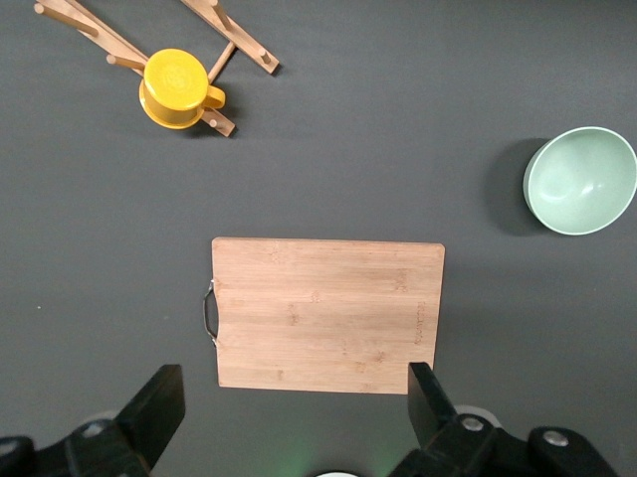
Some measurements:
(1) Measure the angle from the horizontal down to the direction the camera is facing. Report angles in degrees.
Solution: 78°
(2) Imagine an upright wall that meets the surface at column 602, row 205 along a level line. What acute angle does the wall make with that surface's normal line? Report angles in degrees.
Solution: 56°
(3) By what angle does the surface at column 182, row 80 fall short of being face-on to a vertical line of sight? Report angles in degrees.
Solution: 26°
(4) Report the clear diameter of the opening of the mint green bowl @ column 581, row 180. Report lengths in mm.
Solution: 125 mm
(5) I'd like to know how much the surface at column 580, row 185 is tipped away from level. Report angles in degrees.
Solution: 21°
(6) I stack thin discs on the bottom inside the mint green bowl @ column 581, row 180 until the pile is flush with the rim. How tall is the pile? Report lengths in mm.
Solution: 44 mm
